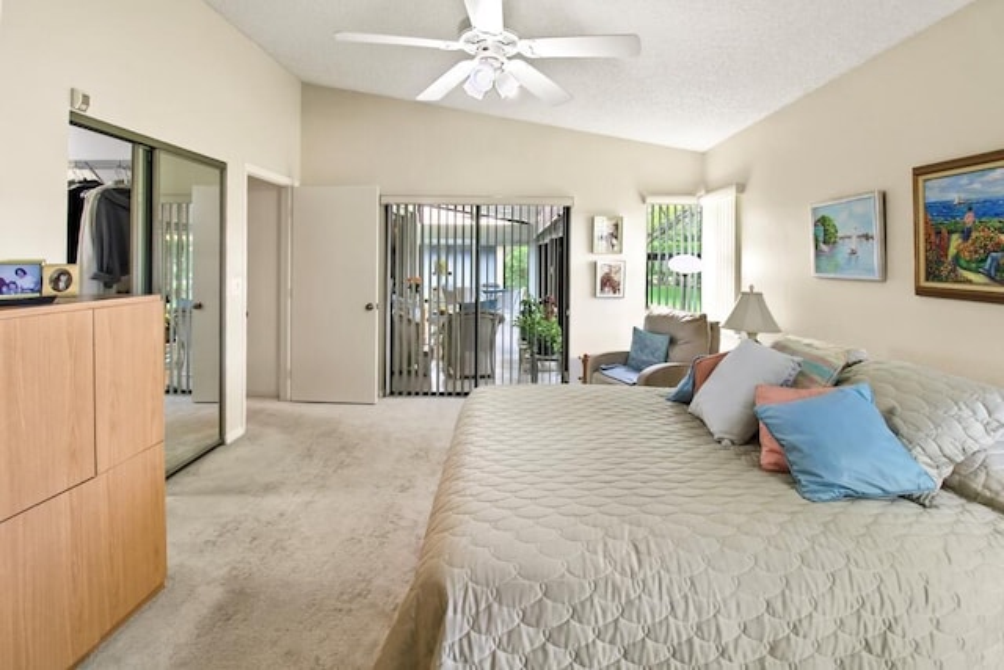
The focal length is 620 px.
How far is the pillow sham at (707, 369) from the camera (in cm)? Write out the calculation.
Endpoints: (727, 351), (694, 392)
Actual size ≈ 23.7 cm
Size in the image = √((727 - 694)² + (392 - 351)²) = 53 px
Depth = focal length × actual size / size in the image = 620 × 23.7 / 53 = 277.2 cm
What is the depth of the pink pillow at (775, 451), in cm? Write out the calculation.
Endpoints: (787, 387), (787, 472)
Actual size ≈ 28.1 cm
Size in the image = 472 - 387 = 85 px
Depth = focal length × actual size / size in the image = 620 × 28.1 / 85 = 205.0 cm
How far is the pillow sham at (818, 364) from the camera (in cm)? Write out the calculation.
Endpoints: (771, 344), (863, 359)
Actual size ≈ 36.6 cm
Size in the image = √((863 - 771)² + (359 - 344)²) = 93 px
Depth = focal length × actual size / size in the image = 620 × 36.6 / 93 = 244.0 cm
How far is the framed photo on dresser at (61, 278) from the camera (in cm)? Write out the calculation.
Endpoints: (43, 280), (79, 280)
Actual size ≈ 11.6 cm
Size in the image = 79 - 43 = 36 px
Depth = focal length × actual size / size in the image = 620 × 11.6 / 36 = 199.8 cm
